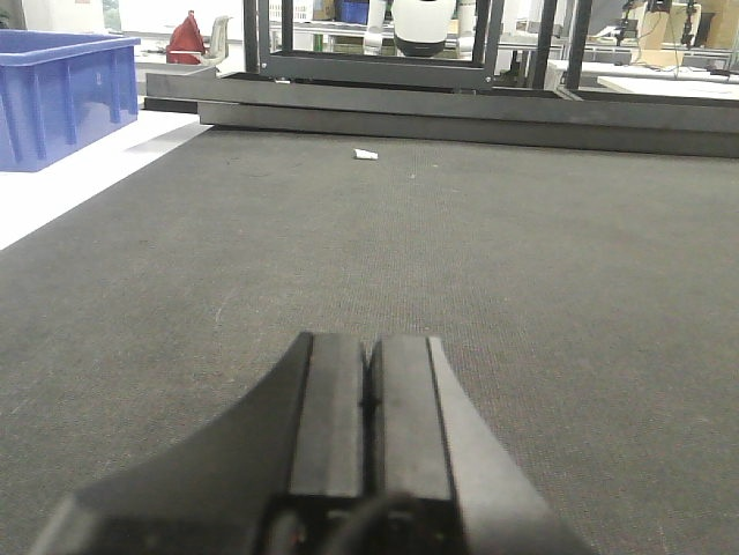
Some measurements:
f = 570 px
Depth check: which is nearer the camera, the spot at pixel (599,333) or the blue crate at (58,94)?

The spot at pixel (599,333).

quick q: the spot at pixel (96,101) under 10 inches from the cam? Write 1 for yes and 0 for no.

0

Checking: how far is the spot at pixel (89,241) from my camera right now, in inches?

~21.0 inches.

How far is the spot at pixel (383,119) from me, looking through this camera, in inches?

~38.0 inches.

Which of these is closer to the viewer: the spot at pixel (183,197) or the spot at pixel (247,502)?

The spot at pixel (247,502).

Estimate the camera's range to the spot at pixel (172,209). In inches, please.

~24.6 inches.

